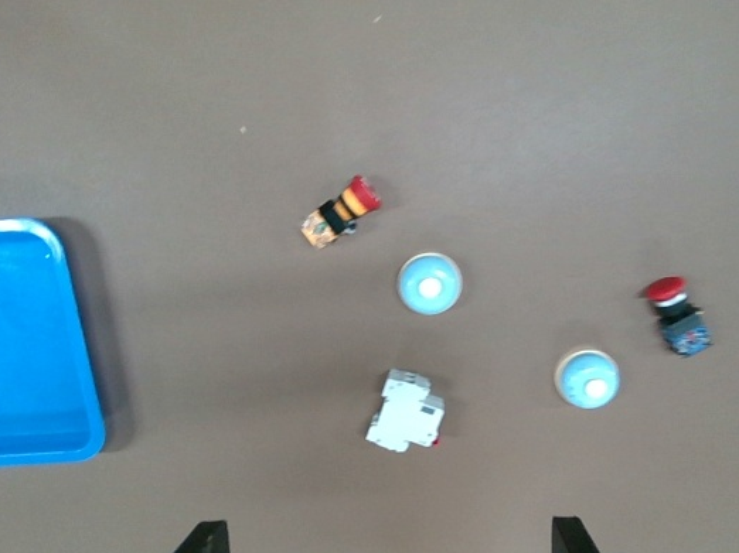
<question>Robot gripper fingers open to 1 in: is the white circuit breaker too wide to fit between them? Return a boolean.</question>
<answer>true</answer>
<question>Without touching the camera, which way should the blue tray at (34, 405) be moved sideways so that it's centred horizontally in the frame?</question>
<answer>right</answer>
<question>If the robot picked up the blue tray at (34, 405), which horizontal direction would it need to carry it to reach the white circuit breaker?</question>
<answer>right</answer>
